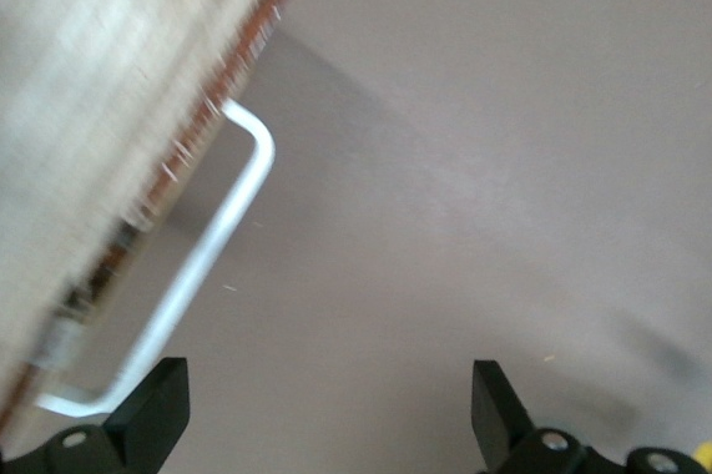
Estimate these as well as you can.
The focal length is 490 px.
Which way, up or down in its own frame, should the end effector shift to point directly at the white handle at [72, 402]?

down

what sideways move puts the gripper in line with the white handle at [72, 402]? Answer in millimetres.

208 millimetres left

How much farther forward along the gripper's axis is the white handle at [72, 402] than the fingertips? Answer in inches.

7.5 inches

